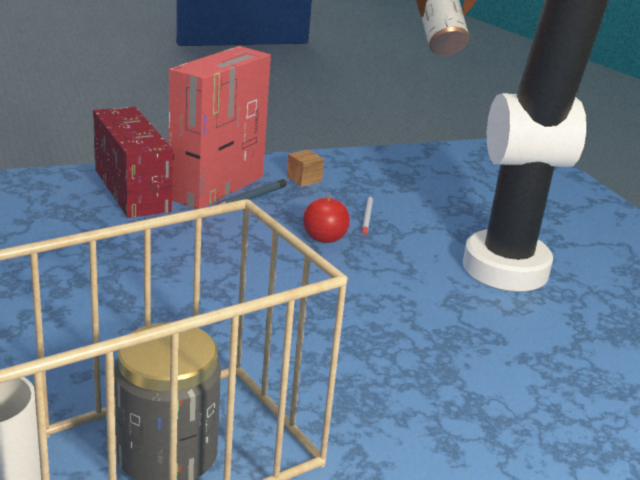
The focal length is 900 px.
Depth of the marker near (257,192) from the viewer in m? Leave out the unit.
1.27
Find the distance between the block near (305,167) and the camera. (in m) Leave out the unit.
1.32
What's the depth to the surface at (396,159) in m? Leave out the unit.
1.45
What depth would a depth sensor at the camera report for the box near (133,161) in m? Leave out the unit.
1.16
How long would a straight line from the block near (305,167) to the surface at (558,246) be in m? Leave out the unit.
0.38
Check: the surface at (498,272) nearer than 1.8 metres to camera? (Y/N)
Y.
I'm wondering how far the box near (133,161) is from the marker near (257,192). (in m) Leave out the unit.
0.19
